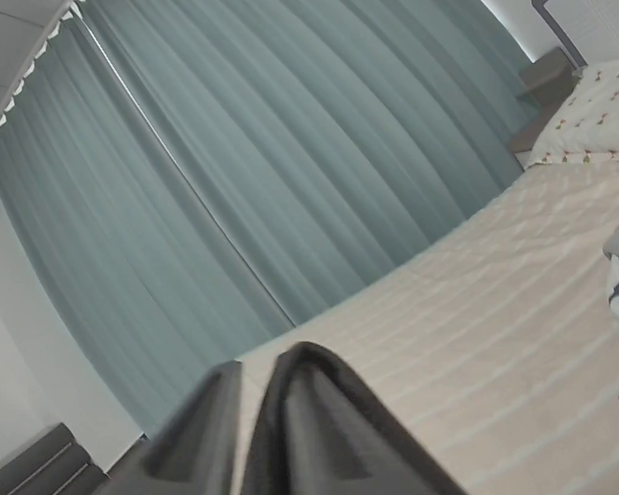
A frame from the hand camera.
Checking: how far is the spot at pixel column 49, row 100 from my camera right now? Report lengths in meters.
~1.57 meters
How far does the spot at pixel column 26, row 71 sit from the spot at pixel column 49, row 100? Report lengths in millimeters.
~430 millimeters
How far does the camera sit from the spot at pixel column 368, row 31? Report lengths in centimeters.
~125 centimeters
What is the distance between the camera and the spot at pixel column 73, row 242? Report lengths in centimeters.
~180 centimeters
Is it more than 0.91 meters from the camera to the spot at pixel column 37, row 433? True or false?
True
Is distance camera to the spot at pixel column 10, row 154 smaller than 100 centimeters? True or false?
False
